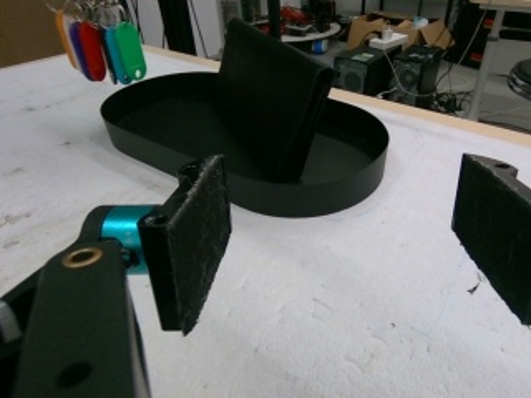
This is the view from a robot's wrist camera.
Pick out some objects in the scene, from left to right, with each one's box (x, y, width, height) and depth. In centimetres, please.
1. colored plastic key tag: [80, 22, 26, 59], 28.9 cm
2. black oval tray: [101, 73, 287, 144], 38.7 cm
3. colored plastic key tag: [105, 28, 26, 57], 30.3 cm
4. colored plastic key tag: [114, 22, 32, 58], 30.4 cm
5. black wallet: [214, 18, 120, 164], 30.7 cm
6. black speaker box: [334, 46, 66, 50], 154.6 cm
7. cardboard box: [347, 12, 106, 38], 237.1 cm
8. white power strip: [370, 33, 37, 17], 169.7 cm
9. black speaker box: [390, 45, 53, 64], 159.4 cm

